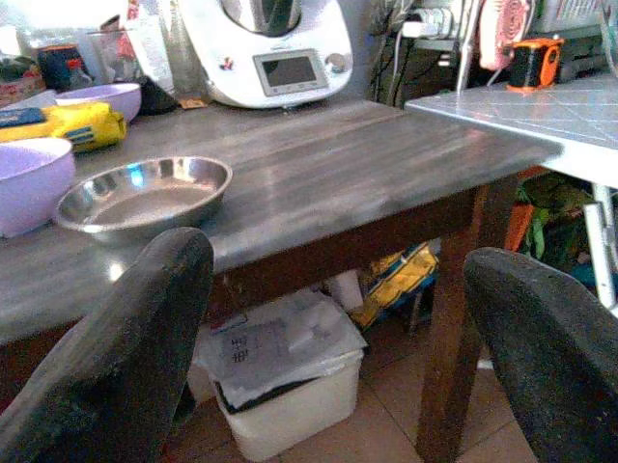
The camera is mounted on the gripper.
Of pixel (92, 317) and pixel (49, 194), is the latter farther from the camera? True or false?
True.
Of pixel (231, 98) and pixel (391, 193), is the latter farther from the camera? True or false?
False.
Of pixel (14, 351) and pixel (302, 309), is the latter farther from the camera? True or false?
True.
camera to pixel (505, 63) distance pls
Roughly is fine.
Around 29 inches.
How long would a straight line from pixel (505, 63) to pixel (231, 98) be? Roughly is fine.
Around 20 inches.
